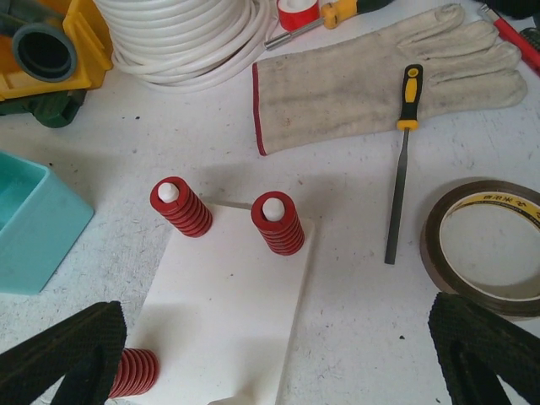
the tape roll at (297,13) offset from gripper (L/R) (inches; count right as positive)	1.0
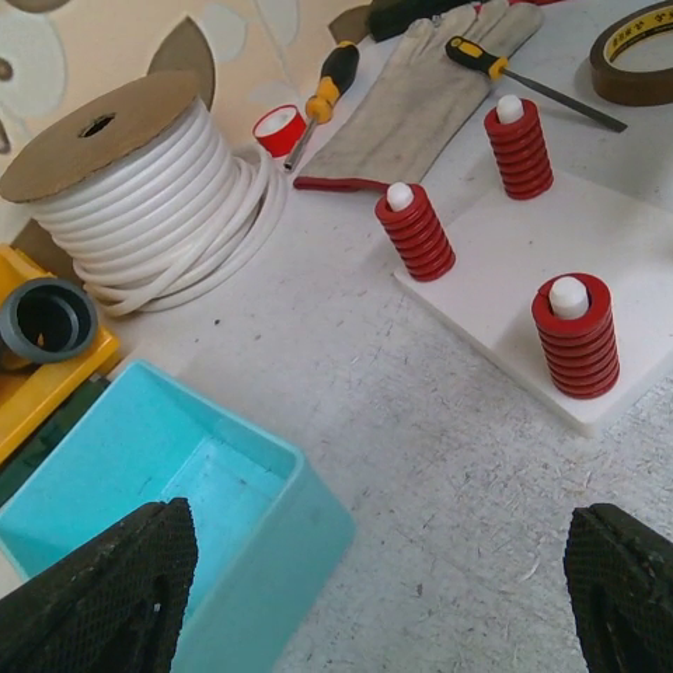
the large spring at (405,211) offset from gripper (L/R) (inches; positive means right)	0.4
